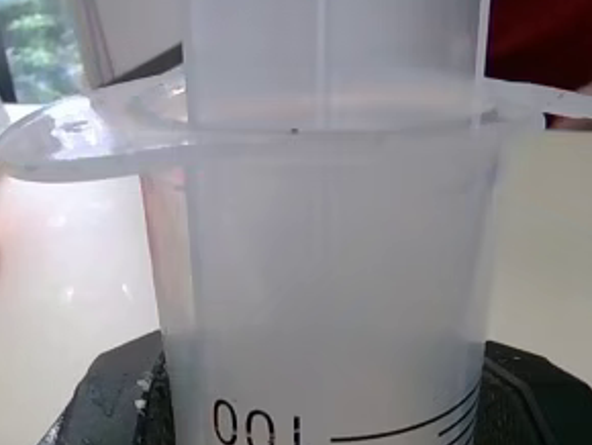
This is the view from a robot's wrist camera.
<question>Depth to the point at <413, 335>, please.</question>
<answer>Approx. 2.9 inches.</answer>
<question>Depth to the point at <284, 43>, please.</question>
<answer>Approx. 2.7 inches.</answer>
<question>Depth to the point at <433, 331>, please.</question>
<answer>Approx. 2.9 inches.</answer>
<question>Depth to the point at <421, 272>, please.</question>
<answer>Approx. 2.8 inches.</answer>
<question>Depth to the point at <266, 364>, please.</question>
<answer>Approx. 2.8 inches.</answer>
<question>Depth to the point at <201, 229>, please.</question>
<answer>Approx. 2.8 inches.</answer>
